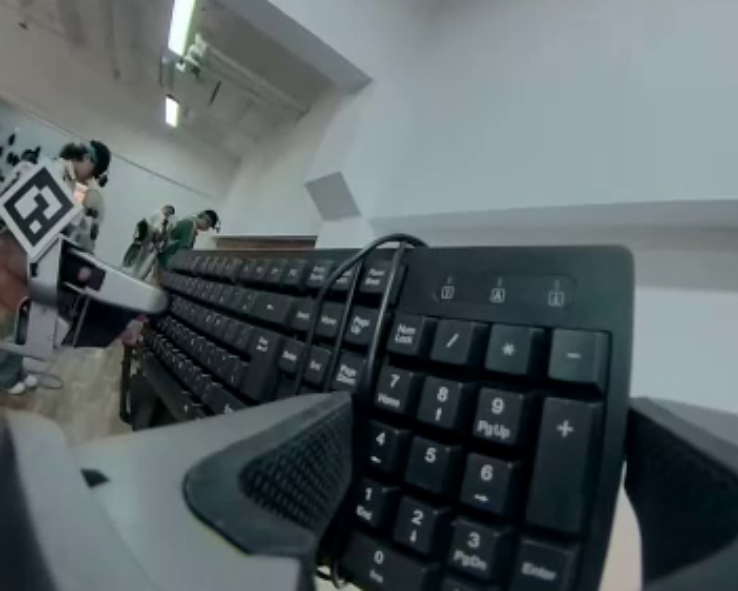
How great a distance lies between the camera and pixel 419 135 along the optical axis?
1.122m

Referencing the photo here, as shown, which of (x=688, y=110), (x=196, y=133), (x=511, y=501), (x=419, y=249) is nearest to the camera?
(x=511, y=501)

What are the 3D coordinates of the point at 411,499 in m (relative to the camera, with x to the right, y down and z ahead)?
(0.010, 0.070, 0.104)

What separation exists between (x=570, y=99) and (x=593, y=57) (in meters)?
0.157

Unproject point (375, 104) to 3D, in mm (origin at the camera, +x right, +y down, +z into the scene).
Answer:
(-15, -804, 1235)

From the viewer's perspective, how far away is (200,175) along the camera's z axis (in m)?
4.910

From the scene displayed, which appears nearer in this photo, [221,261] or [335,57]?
[221,261]

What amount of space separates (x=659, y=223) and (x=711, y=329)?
25.7 cm

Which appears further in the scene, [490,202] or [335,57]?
[335,57]

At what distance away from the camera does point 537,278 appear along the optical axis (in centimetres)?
9.2

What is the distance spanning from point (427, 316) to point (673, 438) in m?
0.085

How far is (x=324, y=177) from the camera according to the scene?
1315 millimetres

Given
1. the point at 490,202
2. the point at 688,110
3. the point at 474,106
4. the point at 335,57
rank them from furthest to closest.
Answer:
1. the point at 335,57
2. the point at 474,106
3. the point at 490,202
4. the point at 688,110

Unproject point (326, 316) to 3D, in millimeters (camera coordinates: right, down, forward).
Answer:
(-17, 9, 138)

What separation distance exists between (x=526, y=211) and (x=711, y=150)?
434 millimetres

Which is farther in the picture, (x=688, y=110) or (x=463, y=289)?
(x=688, y=110)

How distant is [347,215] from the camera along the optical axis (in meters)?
1.385

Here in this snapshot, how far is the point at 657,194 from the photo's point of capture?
15.82 inches

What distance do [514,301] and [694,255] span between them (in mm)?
723

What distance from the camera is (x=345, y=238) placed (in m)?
1.355

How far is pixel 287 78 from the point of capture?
2881 mm

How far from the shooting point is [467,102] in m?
0.933

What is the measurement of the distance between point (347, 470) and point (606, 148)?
73.6cm
